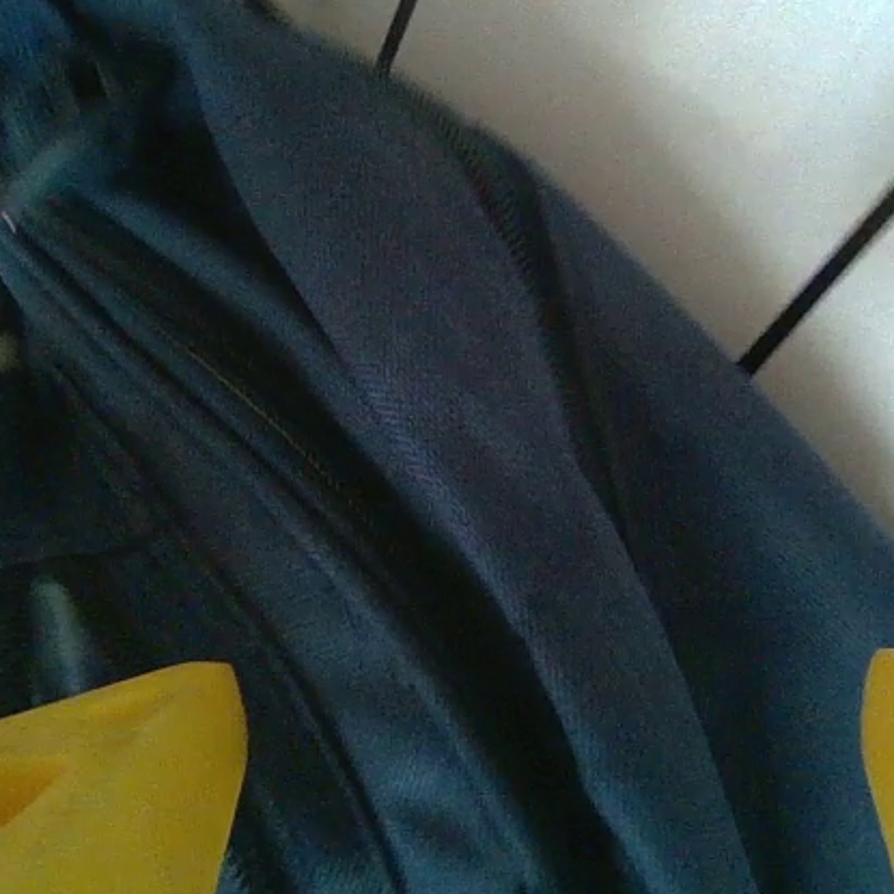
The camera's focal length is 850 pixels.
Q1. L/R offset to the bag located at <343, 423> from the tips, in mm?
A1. left by 33 millimeters

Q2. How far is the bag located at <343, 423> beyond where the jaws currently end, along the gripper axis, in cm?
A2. 5.7 centimeters

